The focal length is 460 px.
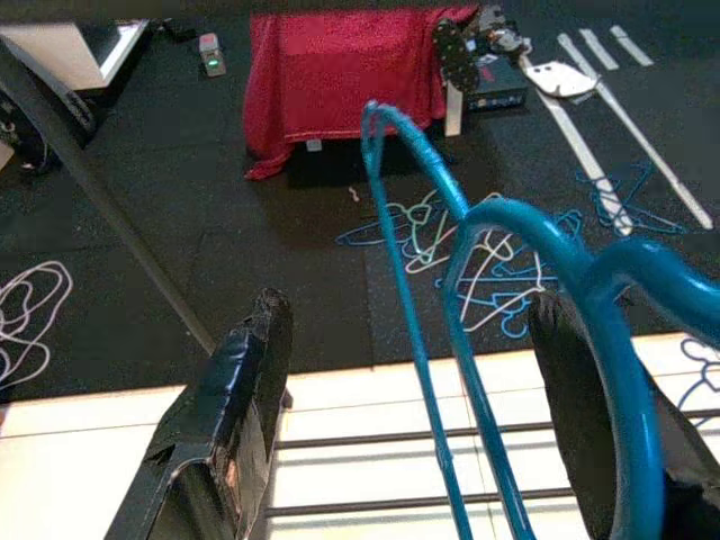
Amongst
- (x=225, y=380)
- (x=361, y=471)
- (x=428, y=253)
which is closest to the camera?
(x=225, y=380)

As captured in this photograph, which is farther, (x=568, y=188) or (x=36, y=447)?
(x=568, y=188)

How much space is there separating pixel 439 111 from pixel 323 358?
0.65 m

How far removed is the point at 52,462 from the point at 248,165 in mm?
910

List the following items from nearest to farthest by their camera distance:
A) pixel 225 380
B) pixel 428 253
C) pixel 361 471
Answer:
pixel 225 380
pixel 361 471
pixel 428 253

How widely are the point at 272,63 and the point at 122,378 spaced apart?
82.0 cm

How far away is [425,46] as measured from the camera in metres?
1.05

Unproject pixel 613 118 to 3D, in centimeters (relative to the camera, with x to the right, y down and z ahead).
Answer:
(77.8, -47.5, 144.1)

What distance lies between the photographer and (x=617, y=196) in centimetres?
122.6

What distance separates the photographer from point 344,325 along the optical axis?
1.03m

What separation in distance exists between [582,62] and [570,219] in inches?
32.88

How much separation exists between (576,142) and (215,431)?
152.2 centimetres

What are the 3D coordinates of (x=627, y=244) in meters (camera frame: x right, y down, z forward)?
(0.043, -0.004, 0.075)

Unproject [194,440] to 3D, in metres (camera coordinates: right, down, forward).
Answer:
(-0.024, 0.024, 0.065)

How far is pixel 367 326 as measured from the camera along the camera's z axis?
1.03 m

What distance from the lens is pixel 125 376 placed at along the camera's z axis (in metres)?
0.99

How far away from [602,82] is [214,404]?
6.066ft

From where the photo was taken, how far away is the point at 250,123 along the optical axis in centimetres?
130.5

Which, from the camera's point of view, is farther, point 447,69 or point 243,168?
point 243,168

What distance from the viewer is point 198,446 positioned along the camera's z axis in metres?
0.06

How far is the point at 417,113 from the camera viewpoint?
3.758 feet

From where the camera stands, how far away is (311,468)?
2.782 ft

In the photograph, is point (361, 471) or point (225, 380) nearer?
point (225, 380)
